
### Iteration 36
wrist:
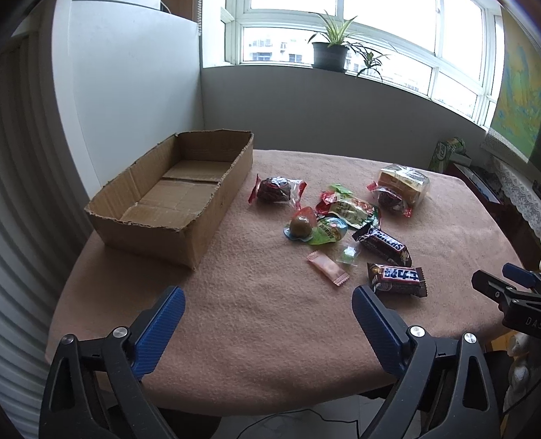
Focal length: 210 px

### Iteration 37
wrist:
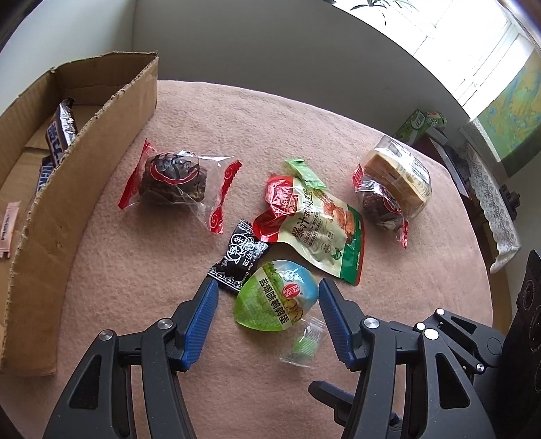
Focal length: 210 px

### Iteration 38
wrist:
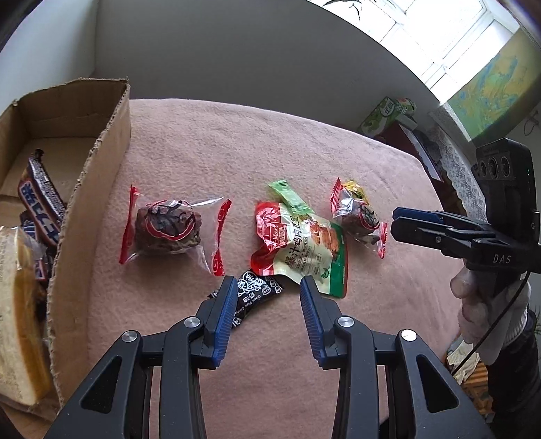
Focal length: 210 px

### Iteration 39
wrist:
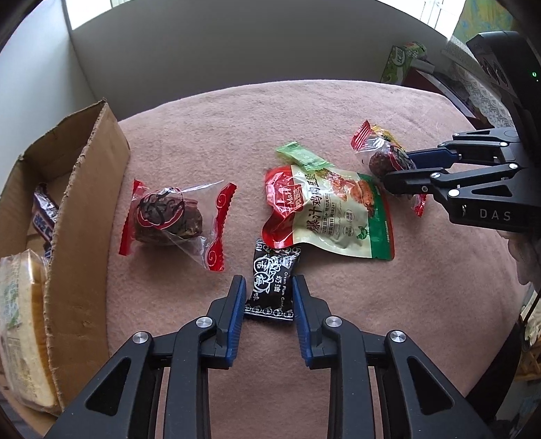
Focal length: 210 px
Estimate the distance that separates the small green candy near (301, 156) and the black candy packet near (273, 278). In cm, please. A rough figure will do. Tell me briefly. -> Estimated: 10 cm.
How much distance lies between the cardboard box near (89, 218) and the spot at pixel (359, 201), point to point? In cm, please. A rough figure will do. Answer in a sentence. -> It comes to 19 cm.
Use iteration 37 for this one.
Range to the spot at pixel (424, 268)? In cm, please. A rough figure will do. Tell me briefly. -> Around 19 cm.
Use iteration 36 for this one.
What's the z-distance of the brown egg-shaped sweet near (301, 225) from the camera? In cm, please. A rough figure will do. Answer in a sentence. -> I'd say 25 cm.
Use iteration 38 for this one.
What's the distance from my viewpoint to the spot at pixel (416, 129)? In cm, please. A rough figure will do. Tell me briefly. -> 88 cm from the camera.
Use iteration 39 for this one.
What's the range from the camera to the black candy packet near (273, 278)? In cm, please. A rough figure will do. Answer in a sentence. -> It's roughly 12 cm from the lens.
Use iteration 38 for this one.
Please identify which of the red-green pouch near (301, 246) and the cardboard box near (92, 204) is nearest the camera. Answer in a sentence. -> The cardboard box is nearer the lens.
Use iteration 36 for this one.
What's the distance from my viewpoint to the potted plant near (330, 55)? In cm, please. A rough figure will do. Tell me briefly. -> Depth: 60 cm.
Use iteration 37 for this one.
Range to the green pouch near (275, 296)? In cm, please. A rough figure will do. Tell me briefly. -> Close to 11 cm.
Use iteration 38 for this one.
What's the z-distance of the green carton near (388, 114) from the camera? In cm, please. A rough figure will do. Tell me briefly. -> About 75 cm from the camera.
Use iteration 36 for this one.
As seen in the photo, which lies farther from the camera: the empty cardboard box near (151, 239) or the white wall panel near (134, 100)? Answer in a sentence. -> It's the white wall panel.
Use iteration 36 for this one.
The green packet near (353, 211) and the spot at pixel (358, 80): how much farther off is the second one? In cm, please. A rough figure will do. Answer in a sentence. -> My estimate is 37 cm.
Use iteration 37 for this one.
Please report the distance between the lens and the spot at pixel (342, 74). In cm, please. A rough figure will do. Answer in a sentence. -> I'd estimate 58 cm.
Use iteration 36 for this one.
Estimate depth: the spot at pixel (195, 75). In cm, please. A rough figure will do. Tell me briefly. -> 61 cm from the camera.
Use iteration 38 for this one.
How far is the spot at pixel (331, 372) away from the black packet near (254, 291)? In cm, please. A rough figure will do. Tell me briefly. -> 10 cm
